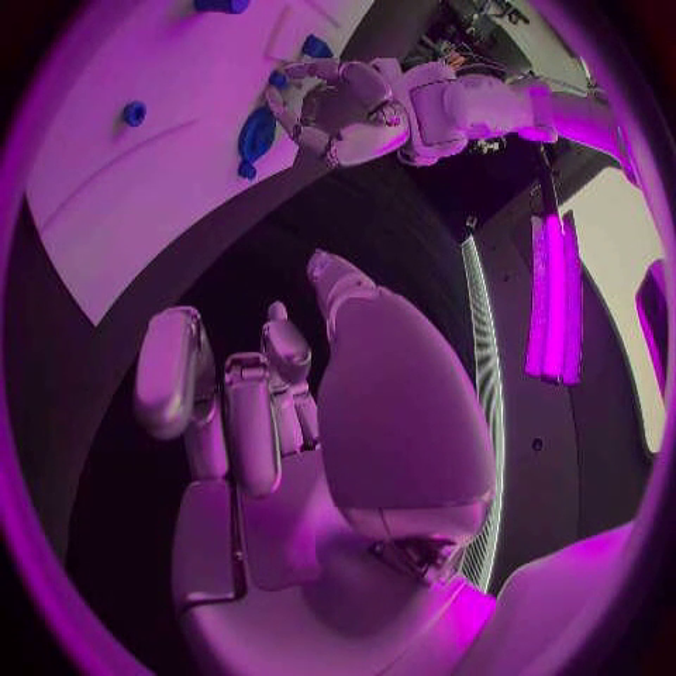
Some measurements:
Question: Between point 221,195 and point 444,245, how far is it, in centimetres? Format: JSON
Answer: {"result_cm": 252.0}

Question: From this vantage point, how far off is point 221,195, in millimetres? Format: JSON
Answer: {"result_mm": 204}

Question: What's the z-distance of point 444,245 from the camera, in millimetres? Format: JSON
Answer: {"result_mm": 2058}

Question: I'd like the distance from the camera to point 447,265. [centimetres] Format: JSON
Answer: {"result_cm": 192.9}

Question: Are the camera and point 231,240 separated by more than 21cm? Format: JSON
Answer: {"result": true}

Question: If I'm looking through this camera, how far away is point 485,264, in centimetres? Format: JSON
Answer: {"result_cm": 200.3}

